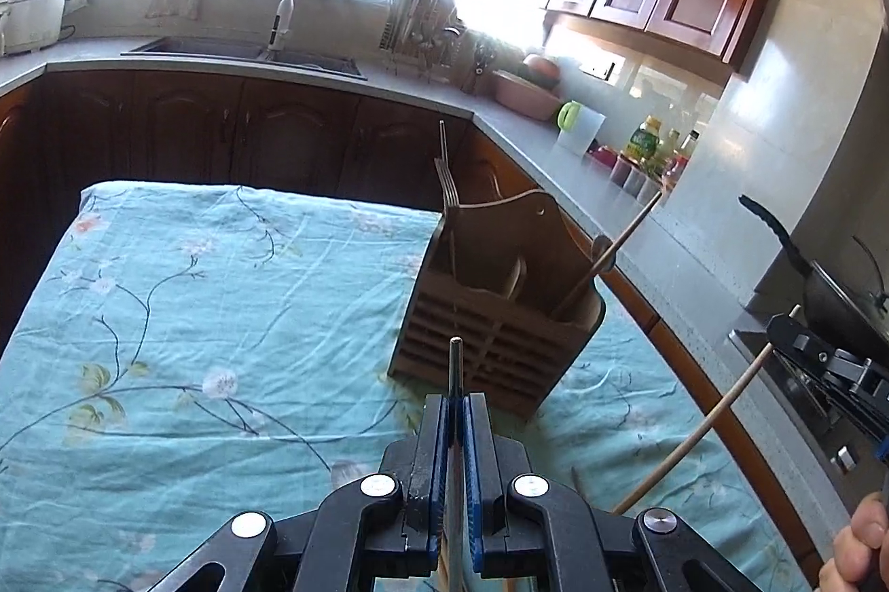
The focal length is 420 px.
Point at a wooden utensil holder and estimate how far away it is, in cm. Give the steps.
Position in the image: (498, 316)
Edges: (422, 263), (601, 324)
Size in the image = √((601 - 422)² + (324 - 263)²) = 189 px
Physical size ≈ 14.6 cm
Depth = focal length · physical size / size in the image = 420 · 14.6 / 189 = 32.4 cm
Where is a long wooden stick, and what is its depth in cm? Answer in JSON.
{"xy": [626, 233], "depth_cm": 34.1}
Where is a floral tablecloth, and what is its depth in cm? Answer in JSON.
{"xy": [186, 343], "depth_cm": 30.9}
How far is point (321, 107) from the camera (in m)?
1.100
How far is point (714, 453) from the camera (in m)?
0.427
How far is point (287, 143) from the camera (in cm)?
113.8
